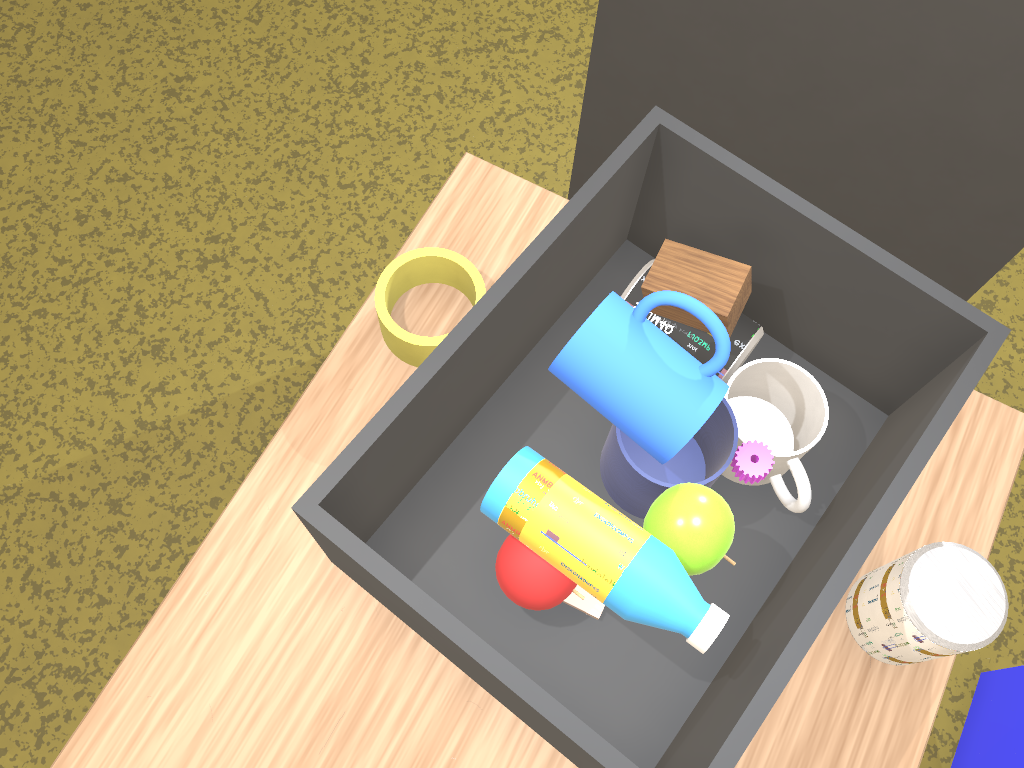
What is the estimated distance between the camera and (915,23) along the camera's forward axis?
36.59 inches

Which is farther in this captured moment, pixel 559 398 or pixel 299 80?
pixel 299 80

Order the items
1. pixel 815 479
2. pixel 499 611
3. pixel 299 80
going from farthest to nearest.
pixel 299 80 → pixel 815 479 → pixel 499 611

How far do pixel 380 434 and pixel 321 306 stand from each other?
1083 millimetres

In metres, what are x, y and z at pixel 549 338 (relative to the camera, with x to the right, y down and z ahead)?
(0.033, -0.040, 0.807)

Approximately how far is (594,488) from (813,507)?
181mm

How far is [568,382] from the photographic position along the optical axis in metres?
0.642

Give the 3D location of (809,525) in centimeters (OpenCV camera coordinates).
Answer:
(24.3, 11.5, 75.1)

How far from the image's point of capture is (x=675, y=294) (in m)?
0.615

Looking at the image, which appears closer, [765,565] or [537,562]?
[537,562]

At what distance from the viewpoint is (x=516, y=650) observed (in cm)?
70.6

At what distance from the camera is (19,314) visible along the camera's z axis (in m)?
1.606

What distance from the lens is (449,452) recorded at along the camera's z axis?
76.4cm

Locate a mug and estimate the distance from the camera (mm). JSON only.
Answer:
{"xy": [645, 372], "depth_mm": 615}

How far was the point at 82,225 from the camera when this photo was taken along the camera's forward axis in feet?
5.504

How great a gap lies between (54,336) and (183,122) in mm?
484

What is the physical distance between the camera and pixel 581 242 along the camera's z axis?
717 mm

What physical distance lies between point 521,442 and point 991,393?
1183mm
